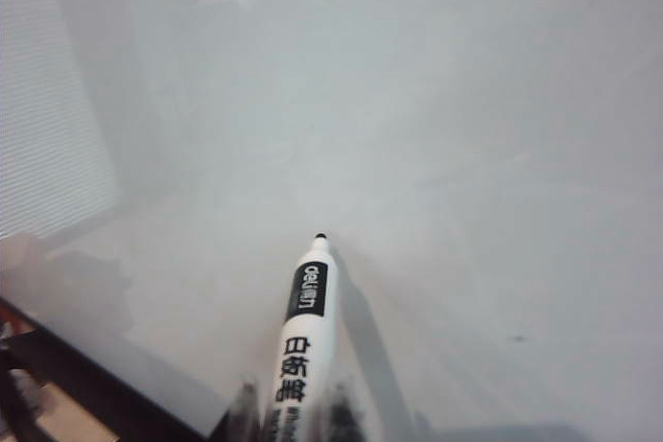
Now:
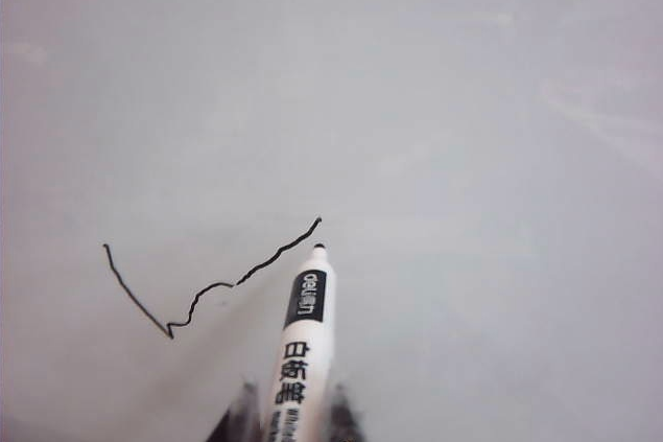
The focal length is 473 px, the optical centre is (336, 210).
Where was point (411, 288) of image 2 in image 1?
out of view
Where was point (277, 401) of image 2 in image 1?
on the gripper
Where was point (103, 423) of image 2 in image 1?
out of view
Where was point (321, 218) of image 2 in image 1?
out of view
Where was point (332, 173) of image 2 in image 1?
out of view
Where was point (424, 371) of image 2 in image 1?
out of view
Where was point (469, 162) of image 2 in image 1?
out of view
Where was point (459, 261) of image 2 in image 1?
out of view
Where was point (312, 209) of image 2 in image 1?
out of view
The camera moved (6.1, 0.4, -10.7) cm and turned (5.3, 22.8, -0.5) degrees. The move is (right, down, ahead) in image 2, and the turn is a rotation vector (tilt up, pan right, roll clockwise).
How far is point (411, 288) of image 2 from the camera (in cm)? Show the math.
Match in image 1: out of view, so can't triangulate
Depth ≈ 23.7 cm
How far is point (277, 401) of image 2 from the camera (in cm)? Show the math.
Match in image 1: it moves with the camera, so can't triangulate
Depth ≈ 8.7 cm
